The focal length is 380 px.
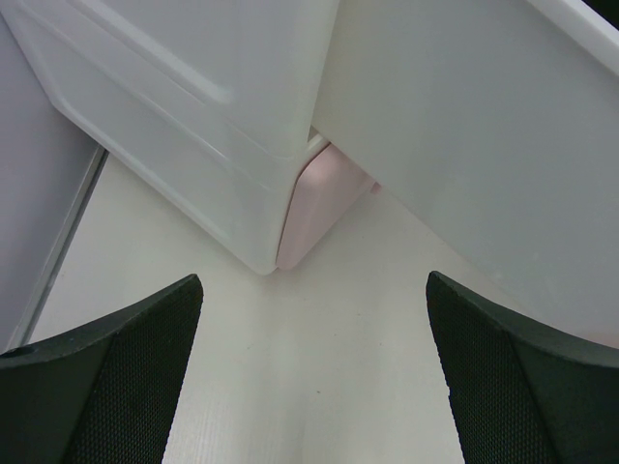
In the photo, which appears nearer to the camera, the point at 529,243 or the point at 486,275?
the point at 529,243

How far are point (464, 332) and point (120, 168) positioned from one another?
22.99 inches

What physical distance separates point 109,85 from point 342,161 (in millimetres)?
232

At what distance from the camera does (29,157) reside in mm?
470

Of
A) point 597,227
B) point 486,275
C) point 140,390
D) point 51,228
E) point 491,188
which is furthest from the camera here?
point 51,228

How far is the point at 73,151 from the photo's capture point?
0.553m

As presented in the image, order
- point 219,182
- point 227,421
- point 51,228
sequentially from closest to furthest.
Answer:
1. point 219,182
2. point 227,421
3. point 51,228

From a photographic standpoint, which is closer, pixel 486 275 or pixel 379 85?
pixel 379 85

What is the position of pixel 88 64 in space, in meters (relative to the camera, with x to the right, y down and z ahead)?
(-0.208, -0.156, 0.346)

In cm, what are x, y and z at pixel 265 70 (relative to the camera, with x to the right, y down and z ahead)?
(-2.7, -9.0, 20.6)

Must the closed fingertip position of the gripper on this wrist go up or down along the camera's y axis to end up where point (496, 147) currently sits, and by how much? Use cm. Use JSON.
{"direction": "up", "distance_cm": 6.2}

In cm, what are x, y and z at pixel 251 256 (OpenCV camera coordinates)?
(-6.8, 2.5, 41.4)

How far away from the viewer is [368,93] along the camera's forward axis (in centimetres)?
22.0

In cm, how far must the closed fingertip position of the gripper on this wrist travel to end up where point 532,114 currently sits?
12.3

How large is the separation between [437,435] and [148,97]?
0.494 meters

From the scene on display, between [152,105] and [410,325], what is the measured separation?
420 millimetres

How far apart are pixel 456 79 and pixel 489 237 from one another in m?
0.107

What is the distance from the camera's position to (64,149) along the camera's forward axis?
532mm

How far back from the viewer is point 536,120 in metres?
0.167

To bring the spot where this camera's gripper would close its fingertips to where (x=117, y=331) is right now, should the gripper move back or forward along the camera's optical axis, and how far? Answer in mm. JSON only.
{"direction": "back", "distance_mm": 55}

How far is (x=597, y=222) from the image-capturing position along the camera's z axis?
7.20 inches

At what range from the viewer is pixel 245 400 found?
450mm

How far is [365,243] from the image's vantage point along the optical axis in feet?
1.918

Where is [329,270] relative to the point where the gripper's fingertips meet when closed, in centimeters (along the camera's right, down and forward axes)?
(2.3, 3.4, 40.3)

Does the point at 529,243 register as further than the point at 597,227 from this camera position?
Yes

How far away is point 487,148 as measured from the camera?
195 millimetres

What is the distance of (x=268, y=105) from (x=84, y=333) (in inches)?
6.67
